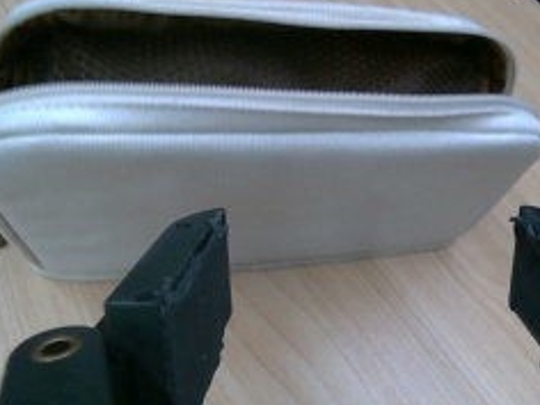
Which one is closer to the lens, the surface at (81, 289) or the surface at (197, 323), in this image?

the surface at (197, 323)

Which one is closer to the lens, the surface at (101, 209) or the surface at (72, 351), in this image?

the surface at (72, 351)

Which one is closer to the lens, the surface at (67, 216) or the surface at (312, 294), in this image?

the surface at (67, 216)

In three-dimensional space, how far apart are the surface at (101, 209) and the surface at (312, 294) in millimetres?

About 105 mm, straight-line.

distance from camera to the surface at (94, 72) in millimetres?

Depth: 183 mm.

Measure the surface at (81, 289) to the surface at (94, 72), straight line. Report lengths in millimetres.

roughly 95 mm

